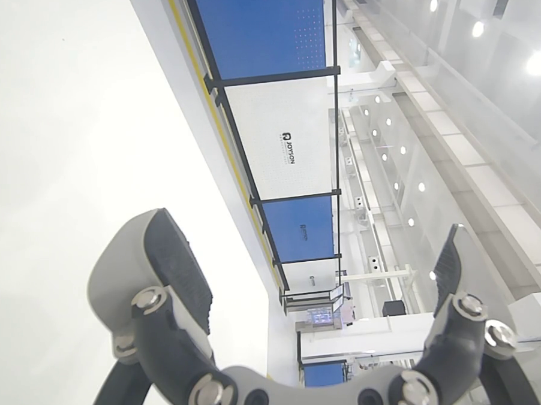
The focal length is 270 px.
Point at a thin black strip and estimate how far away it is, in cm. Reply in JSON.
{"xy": [327, 71], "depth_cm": 209.2}
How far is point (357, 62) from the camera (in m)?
6.74
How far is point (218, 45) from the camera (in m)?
1.95
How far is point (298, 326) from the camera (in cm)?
459.1
